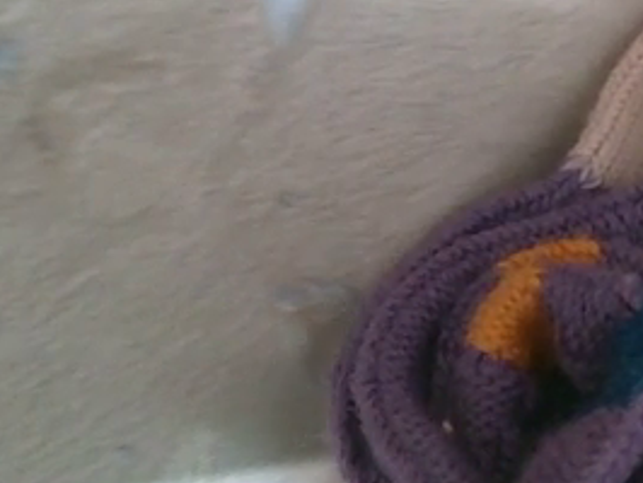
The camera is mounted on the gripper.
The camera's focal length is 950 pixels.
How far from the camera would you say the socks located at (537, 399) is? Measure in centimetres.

8.2 centimetres.

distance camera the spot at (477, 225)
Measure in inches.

3.6 inches.

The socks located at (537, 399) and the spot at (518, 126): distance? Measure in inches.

1.1 inches.

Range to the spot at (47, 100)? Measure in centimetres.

7.5 centimetres.

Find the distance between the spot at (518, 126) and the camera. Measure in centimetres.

9.2 centimetres.

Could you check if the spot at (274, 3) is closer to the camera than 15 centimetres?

Yes.

